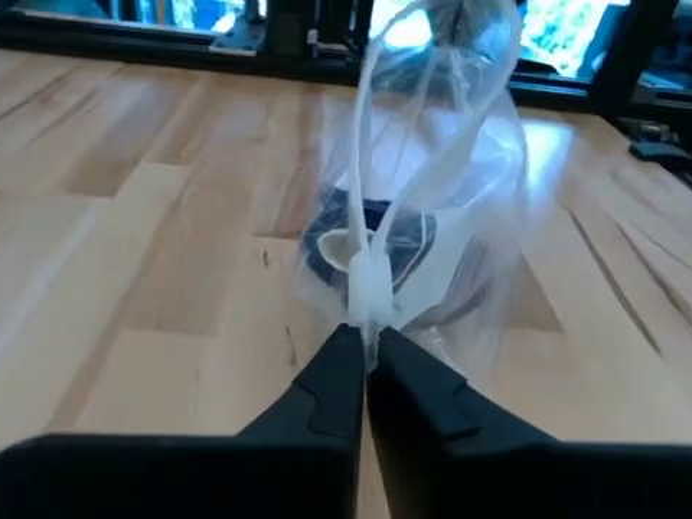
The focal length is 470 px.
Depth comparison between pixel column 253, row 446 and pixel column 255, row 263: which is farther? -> Pixel column 255, row 263.
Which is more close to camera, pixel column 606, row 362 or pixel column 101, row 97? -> Pixel column 606, row 362.
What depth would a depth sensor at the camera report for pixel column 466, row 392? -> Roughly 7.1 centimetres.
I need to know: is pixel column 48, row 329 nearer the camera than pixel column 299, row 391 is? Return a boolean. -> False
